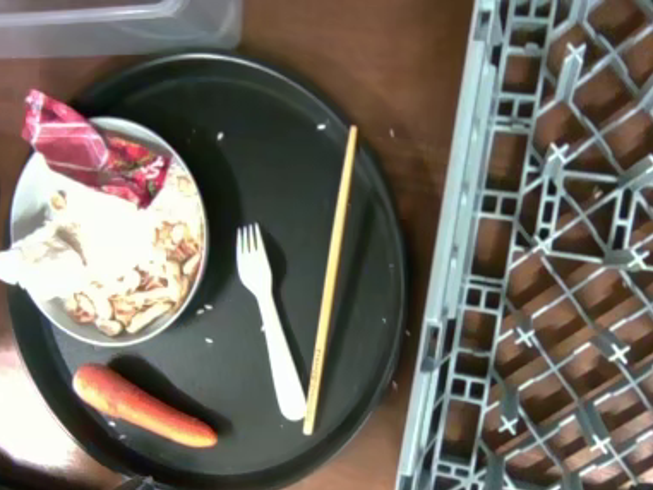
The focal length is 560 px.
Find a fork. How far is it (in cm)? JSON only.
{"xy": [252, 264], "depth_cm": 44.3}
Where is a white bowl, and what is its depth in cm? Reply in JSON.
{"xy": [40, 182], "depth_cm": 47.2}
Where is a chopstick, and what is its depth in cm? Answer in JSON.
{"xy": [352, 137], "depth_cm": 40.1}
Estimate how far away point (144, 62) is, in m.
0.439
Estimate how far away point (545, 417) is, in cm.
41.0
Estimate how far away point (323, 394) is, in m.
0.447
